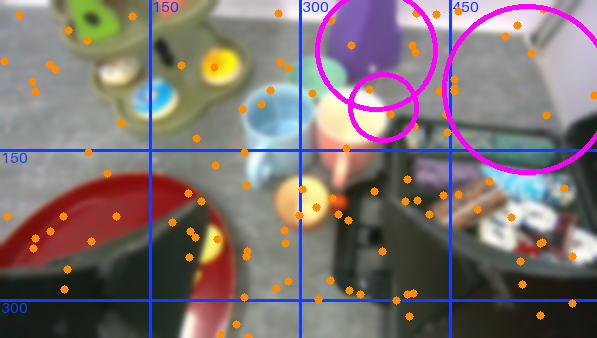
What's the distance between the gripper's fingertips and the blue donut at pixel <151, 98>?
41.0 centimetres
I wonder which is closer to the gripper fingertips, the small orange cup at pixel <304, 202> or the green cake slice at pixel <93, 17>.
the small orange cup
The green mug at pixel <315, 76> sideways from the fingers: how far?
right 3.1 centimetres
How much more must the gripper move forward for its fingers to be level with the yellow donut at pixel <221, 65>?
36.7 centimetres
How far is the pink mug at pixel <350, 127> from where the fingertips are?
24.5 centimetres
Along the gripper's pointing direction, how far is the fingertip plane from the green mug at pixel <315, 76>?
33.2 centimetres
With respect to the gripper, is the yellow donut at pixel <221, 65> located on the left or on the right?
left
